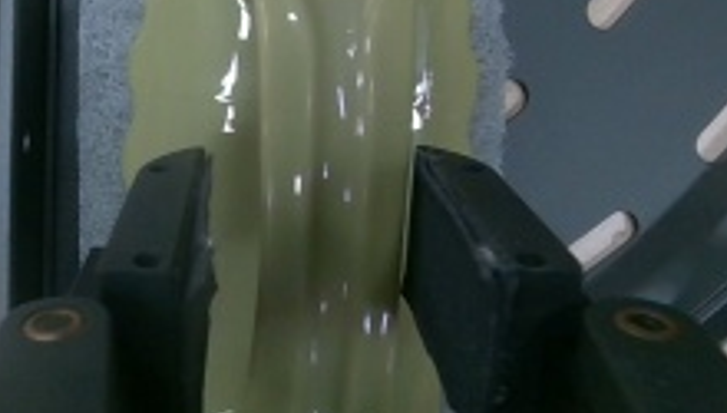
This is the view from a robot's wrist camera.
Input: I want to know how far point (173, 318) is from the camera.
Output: approximately 7.1 cm
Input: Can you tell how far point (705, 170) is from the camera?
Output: approximately 17.8 cm
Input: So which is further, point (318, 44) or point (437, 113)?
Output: point (437, 113)
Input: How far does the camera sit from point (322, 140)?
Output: approximately 9.7 cm
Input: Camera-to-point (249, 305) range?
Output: approximately 10.1 cm
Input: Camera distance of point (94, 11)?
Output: approximately 11.6 cm
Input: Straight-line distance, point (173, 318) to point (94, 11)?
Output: approximately 6.9 cm
